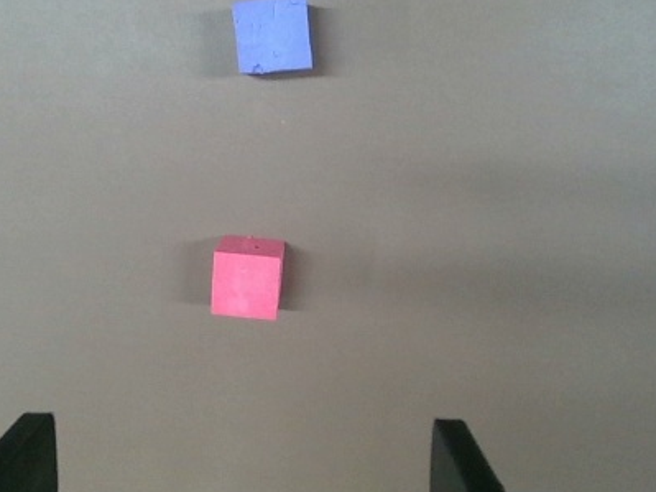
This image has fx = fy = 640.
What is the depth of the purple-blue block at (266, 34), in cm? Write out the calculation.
Physical size ≈ 5.8 cm
Edge pixels: (237, 37), (307, 32)
Size in pixels = √((307 - 237)² + (37 - 32)²) = 70 px
Distance from the camera = focal length × physical size / size in pixels = 640 × 5.8 / 70 = 53.0 cm
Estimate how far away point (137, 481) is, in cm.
68.2
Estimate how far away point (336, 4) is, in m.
0.575
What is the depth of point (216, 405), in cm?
66.0
